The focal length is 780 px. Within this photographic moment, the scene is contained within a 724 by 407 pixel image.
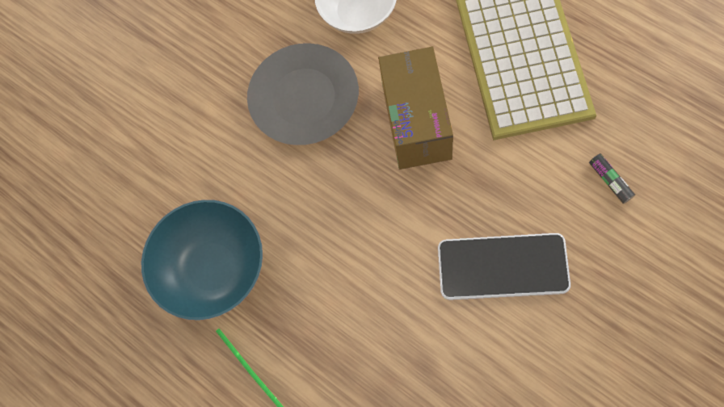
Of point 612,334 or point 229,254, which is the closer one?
point 612,334

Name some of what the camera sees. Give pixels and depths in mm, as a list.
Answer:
- bowl (201, 259): 959 mm
- phone (503, 266): 917 mm
- battery (612, 178): 929 mm
- plate (302, 94): 1019 mm

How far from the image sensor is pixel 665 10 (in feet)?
3.32

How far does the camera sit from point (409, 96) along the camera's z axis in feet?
3.02

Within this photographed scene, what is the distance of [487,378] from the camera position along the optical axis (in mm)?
886

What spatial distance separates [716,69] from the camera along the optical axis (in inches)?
38.57

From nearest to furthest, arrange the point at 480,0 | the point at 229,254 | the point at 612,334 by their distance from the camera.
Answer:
1. the point at 612,334
2. the point at 229,254
3. the point at 480,0

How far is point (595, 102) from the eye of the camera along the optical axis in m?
0.98

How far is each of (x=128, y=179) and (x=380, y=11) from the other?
0.40 meters

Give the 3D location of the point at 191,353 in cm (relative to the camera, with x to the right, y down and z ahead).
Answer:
(-20.3, 17.9, 92.7)

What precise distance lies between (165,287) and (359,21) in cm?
43.2

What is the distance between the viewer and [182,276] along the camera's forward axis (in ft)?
3.13

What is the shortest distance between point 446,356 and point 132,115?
1.706 feet

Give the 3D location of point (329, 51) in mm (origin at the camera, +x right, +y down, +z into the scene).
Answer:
(-43, -201, 1024)

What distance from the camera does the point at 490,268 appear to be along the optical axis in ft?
3.01

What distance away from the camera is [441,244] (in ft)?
3.06

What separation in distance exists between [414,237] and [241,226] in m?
0.21

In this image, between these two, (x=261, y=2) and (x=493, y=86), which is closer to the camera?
(x=493, y=86)
